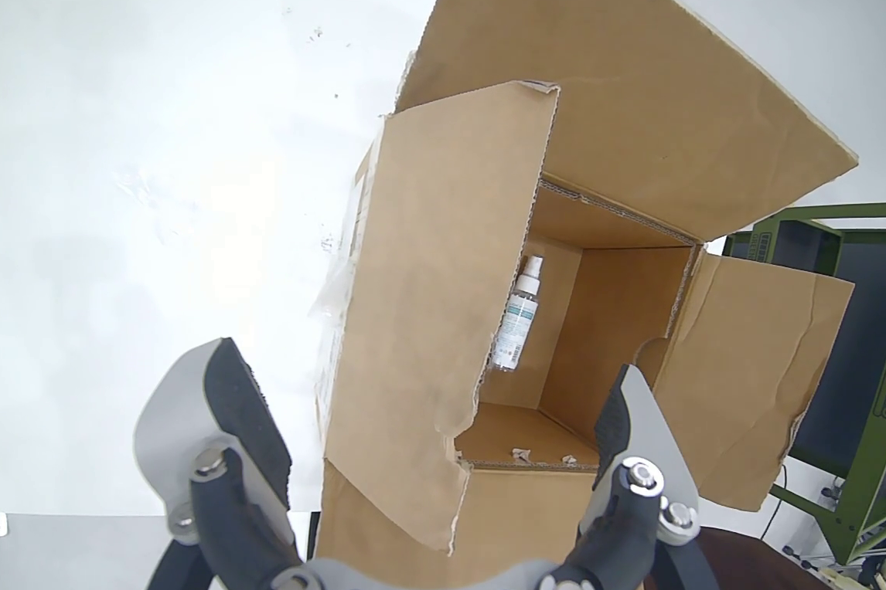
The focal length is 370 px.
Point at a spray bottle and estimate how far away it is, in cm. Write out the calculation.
Location: (519, 313)
Endpoints: (501, 370), (537, 256)
Size in the image = √((537 − 501)² + (370 − 256)²) = 120 px
True size ≈ 14.0 cm
Depth = focal length × true size ÷ size in the image = 370 × 14.0 ÷ 120 = 43.2 cm
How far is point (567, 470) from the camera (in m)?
0.336
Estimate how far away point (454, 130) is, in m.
0.176
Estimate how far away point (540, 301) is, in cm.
48.1
